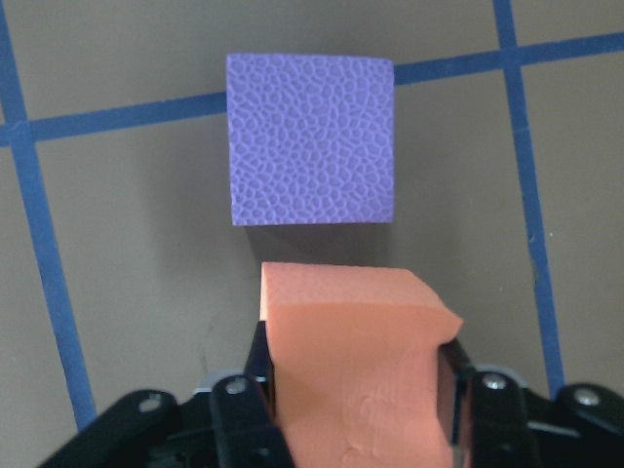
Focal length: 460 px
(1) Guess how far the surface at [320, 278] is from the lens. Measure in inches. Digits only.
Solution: 6.2
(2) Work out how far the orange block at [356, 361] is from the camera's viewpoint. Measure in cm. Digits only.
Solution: 12.6
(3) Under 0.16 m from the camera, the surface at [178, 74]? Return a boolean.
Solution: false
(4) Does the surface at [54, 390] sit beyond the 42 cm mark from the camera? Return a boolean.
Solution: false
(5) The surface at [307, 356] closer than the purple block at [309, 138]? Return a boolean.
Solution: true
